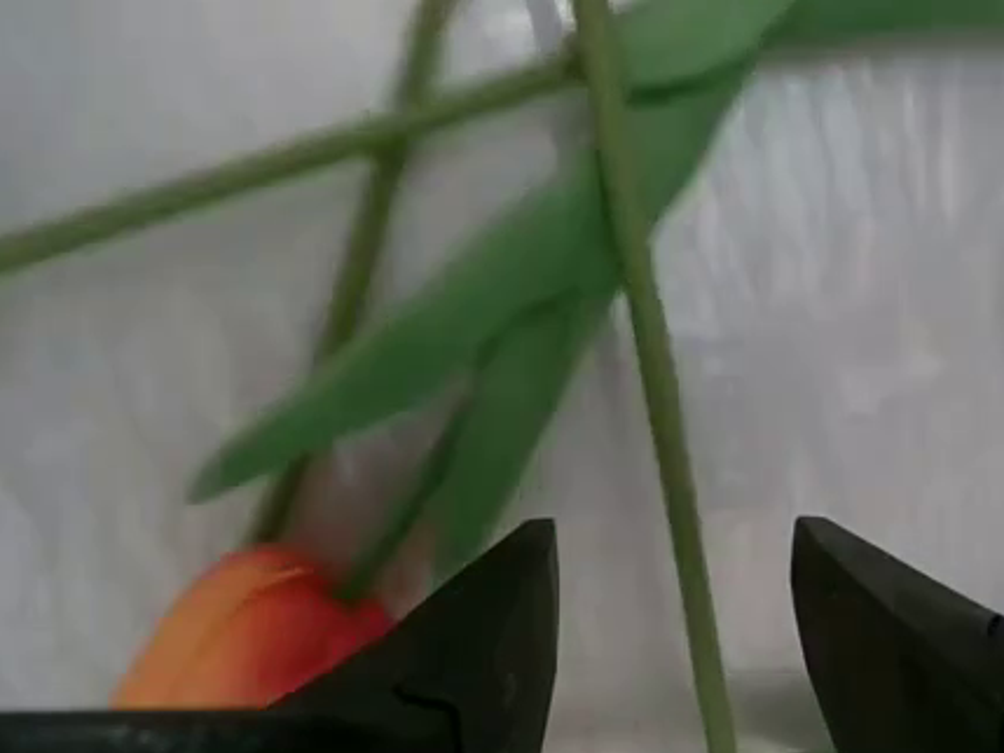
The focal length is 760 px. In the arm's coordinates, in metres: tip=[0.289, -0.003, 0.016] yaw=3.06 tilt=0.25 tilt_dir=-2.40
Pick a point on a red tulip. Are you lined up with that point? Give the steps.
Red tulip: pixel (258, 630)
Going straight down, the gripper lands at: (647, 515)
Error right in the image ~ -0.058 m
Error up in the image ~ -0.007 m
Image right, in the arm's axes = (cos(yaw), sin(yaw)) = (cos(3.06), sin(3.06)) = (-0.997, 0.082)
Image up, in the arm's axes = (-sin(yaw), cos(yaw)) = (-0.082, -0.997)
Move = error right * image right + error up * image up = -0.058 * (-0.997, 0.082) + (-0.007) * (-0.082, -0.997) = (0.058, 0.002) m
New position = tip + move = (0.289, -0.003) + (0.058, 0.002) = (0.347, -0.001) m
Length of the move = sqrt(0.058**2 + 0.002**2) = 0.058 m
Lined up (within 0.02 m)? 0.058 >= 0.02, so no
